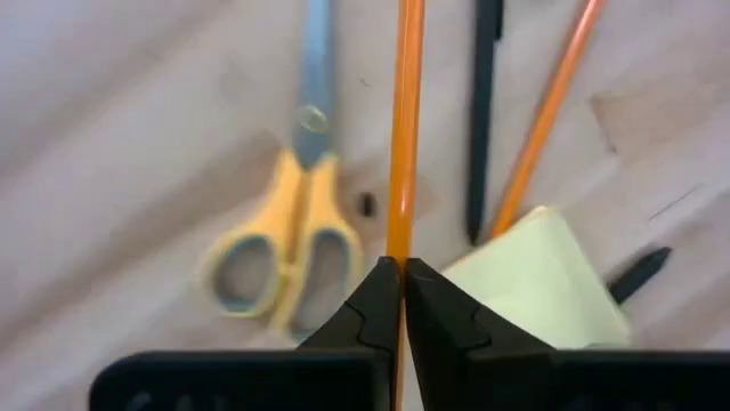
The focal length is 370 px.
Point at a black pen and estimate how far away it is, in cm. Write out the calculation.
Pixel: (645, 268)
Edges: (612, 297), (668, 248)
Apparent size = √((668 - 612)² + (297 - 248)²) = 74 px
Real size ≈ 4.3 cm
Distance from the camera = focal length × real size / apparent size = 370 × 4.3 / 74 = 21.5 cm
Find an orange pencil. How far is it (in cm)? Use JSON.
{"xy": [568, 66], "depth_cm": 19.0}
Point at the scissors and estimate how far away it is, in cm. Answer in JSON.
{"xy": [298, 218], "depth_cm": 18.5}
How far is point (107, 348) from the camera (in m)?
0.19
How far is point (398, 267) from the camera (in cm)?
9.9
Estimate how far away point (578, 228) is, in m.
0.21
